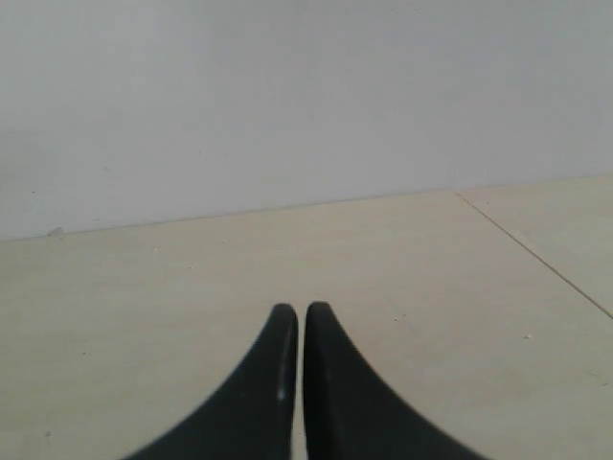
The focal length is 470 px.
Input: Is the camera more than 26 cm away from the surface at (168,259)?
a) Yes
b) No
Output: a
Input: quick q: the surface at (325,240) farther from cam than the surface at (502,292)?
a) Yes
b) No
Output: a
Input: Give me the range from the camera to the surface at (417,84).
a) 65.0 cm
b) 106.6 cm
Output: a
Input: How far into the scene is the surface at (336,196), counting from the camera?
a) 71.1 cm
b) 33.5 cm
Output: a
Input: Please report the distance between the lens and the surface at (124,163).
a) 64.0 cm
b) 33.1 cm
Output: a
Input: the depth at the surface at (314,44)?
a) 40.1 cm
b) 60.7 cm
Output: b
